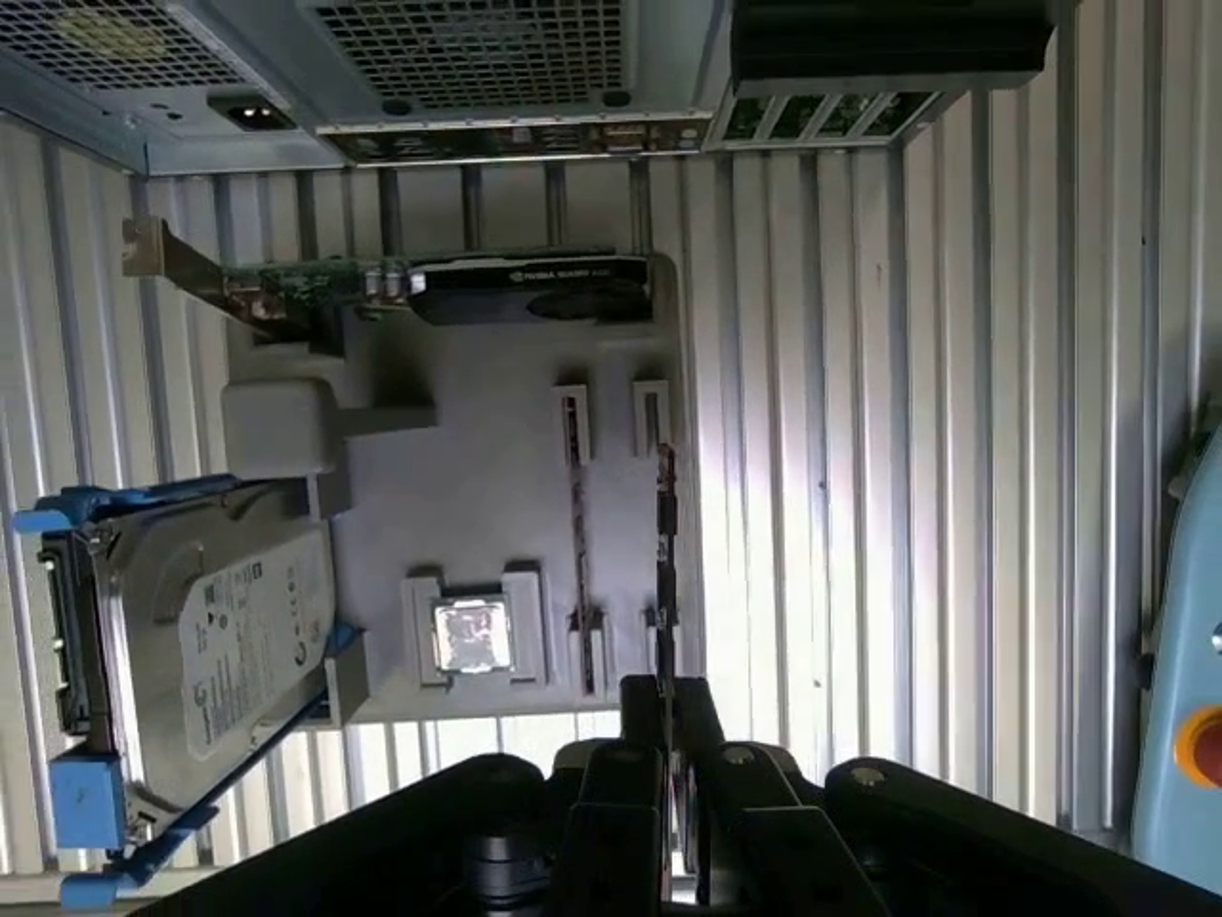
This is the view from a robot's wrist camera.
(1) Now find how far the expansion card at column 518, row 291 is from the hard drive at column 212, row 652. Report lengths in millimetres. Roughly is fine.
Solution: 166 millimetres
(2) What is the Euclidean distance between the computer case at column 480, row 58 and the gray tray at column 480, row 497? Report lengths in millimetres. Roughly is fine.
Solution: 187 millimetres
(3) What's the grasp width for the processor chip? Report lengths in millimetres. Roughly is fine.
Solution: 35 millimetres
